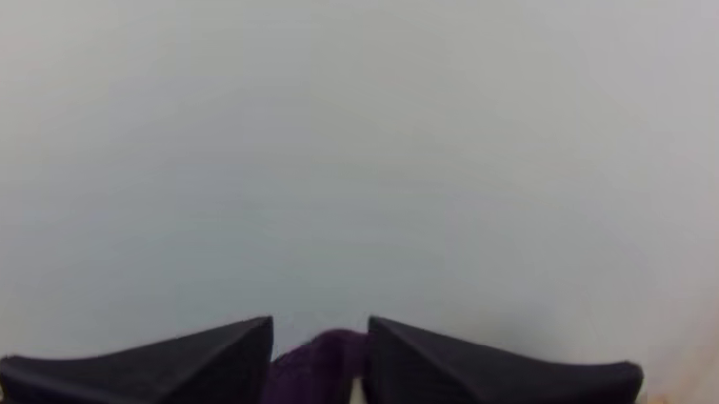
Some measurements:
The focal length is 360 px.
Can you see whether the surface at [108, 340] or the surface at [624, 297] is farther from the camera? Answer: the surface at [624, 297]
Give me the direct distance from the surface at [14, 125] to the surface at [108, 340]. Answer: ~7.0 in
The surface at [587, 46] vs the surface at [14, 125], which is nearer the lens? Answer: the surface at [14, 125]
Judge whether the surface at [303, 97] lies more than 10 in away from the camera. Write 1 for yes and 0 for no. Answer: 0
